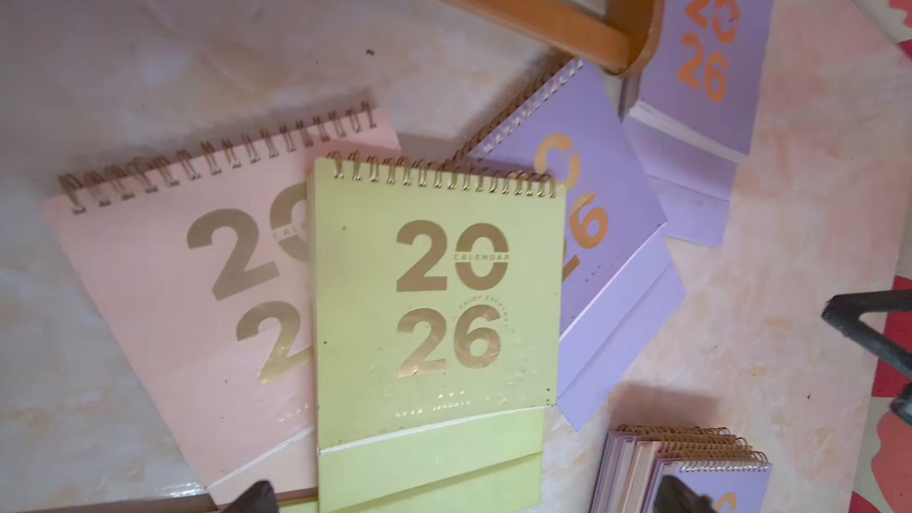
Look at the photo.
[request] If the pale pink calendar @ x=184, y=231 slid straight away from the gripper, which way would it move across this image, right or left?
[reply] left
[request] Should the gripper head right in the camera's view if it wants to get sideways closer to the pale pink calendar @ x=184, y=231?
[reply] no
